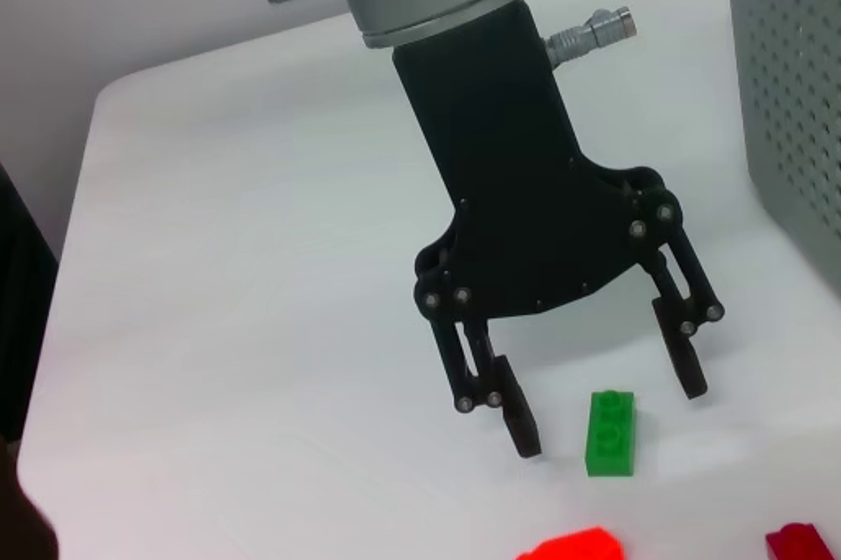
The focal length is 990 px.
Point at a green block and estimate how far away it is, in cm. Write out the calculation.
Position in the image: (609, 436)
Edge pixels: (588, 433), (634, 433)
Size in the image = 634 - 588 = 46 px
Physical size ≈ 1.6 cm
Depth = focal length × physical size / size in the image = 990 × 1.6 / 46 = 34.4 cm
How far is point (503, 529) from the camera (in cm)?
33.6
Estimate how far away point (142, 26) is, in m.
0.723
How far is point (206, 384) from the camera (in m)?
0.428
